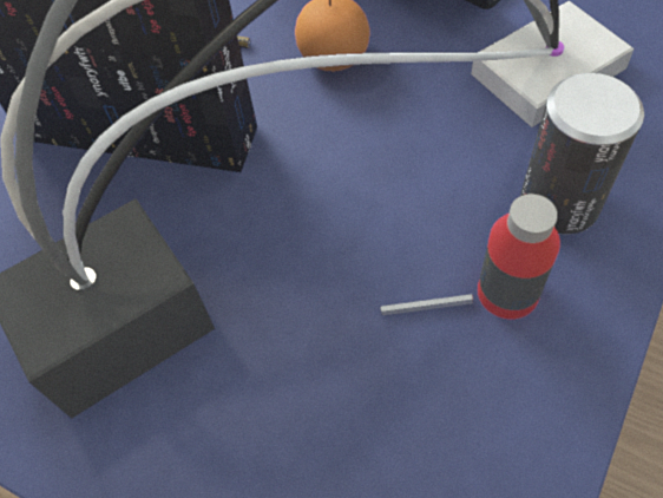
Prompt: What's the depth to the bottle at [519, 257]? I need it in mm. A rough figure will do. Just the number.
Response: 472

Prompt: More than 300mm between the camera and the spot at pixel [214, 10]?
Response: Yes

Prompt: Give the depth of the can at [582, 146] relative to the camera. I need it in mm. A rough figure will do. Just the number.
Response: 481

